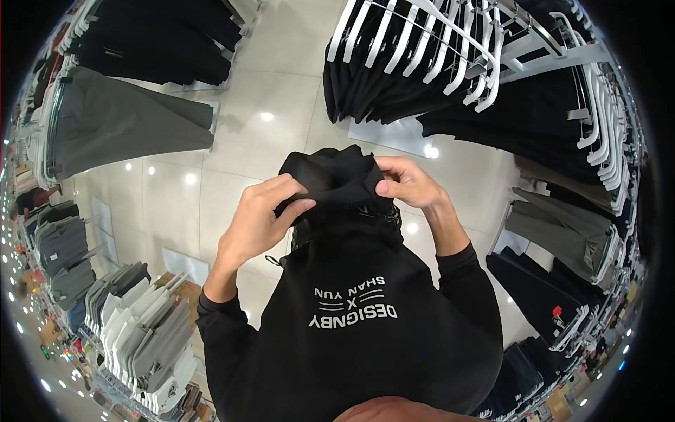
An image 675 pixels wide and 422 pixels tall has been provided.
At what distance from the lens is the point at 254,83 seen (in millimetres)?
1309

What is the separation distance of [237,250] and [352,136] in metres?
1.27

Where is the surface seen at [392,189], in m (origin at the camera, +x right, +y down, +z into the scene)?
(0.085, -0.032, 0.263)

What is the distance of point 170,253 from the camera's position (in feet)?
5.53

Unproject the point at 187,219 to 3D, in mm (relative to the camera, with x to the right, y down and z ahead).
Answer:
(-1184, 30, 1579)

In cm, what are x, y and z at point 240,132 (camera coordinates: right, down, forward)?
(-63.5, -61.9, 143.7)

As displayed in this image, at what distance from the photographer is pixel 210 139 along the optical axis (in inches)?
46.33

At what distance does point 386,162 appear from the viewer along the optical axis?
27.6 cm

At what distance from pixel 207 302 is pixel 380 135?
1.36 m

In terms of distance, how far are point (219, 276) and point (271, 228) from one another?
11.9 cm

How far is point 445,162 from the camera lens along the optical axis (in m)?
1.40

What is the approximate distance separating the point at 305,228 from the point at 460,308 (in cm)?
38.8

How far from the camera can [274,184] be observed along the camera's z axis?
0.26 meters

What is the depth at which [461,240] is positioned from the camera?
354 millimetres

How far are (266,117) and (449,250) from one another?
1427 millimetres

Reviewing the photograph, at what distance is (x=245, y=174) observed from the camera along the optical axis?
60.19 inches

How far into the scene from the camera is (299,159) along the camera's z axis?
356 millimetres
